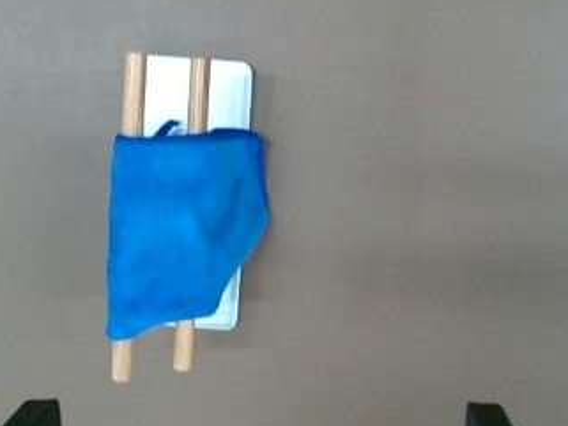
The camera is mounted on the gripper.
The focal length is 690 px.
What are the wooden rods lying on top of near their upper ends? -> Near their upper ends, the wooden rods lie over a flat white object with rounded corners.
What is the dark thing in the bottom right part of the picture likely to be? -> It is likely the tip of one of the gripper's fingers.
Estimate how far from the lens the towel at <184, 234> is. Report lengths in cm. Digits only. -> 51.3
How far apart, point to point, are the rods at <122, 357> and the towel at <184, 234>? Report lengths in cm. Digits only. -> 10.4
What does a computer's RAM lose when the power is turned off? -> The data stored in it
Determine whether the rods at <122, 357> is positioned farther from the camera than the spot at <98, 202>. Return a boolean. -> False
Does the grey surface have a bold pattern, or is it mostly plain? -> The grey surface is mostly plain, with no bold pattern.
